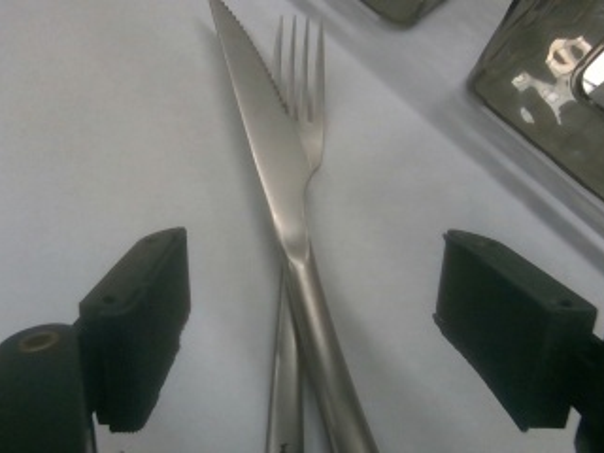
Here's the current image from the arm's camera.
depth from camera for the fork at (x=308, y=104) approximately 17.8 centimetres
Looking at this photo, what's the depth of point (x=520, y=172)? approximately 17.3 centimetres
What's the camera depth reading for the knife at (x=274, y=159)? approximately 15.6 centimetres
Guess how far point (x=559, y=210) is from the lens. approximately 16.7 centimetres
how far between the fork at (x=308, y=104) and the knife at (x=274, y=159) approximately 3.7 centimetres
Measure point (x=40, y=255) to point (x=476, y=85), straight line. approximately 18.9 centimetres
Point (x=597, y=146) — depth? approximately 15.3 centimetres
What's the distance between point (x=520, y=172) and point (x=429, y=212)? approximately 4.3 centimetres
